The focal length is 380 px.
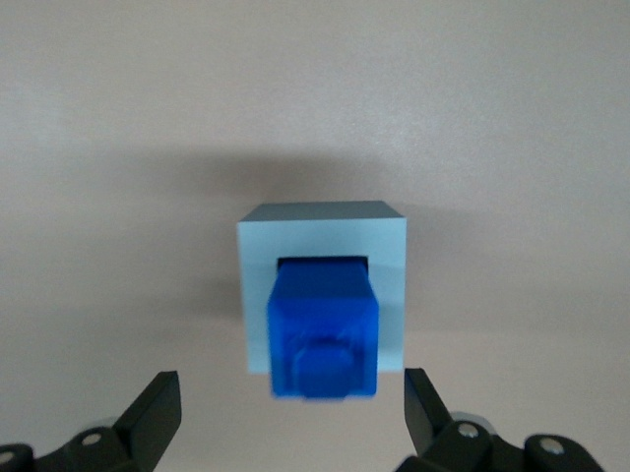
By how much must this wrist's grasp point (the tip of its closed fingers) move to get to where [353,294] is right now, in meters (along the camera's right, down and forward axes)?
(0.024, -0.029, 0.005)

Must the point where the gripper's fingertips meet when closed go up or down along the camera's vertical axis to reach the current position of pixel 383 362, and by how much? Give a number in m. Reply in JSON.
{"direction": "down", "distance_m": 0.020}

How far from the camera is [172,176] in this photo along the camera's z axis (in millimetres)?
278

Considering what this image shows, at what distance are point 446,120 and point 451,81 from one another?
2.7 centimetres

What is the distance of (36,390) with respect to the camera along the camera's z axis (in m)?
0.309

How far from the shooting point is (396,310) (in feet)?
0.709

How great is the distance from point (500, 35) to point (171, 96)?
0.234 metres

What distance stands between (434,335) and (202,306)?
185 millimetres

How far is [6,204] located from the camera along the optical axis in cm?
28.0

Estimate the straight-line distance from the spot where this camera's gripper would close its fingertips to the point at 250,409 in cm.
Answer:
18.9

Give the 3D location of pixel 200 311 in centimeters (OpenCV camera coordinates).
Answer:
(-9.3, 5.9, 29.7)

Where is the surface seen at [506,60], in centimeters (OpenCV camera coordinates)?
(13.1, -12.4, 26.4)

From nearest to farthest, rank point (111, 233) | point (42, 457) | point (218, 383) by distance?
point (42, 457) < point (111, 233) < point (218, 383)

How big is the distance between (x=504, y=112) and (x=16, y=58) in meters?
0.345

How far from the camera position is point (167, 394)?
13.0cm

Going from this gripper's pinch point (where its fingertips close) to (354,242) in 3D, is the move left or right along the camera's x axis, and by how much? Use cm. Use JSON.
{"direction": "right", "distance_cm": 2.9}

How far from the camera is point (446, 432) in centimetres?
9.5

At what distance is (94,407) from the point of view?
312mm

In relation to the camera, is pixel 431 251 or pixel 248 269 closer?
pixel 248 269

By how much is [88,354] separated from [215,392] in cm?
10.7

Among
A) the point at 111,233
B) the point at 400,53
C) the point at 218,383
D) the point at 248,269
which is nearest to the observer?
the point at 248,269

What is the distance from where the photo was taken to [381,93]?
10.53 inches

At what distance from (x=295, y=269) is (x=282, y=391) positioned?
0.063m

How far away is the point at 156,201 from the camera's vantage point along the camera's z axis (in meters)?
0.281

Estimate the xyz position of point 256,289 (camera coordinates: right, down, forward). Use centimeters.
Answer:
(-3.5, 3.0, 21.4)

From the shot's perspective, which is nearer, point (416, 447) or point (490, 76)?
point (416, 447)

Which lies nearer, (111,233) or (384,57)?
(384,57)
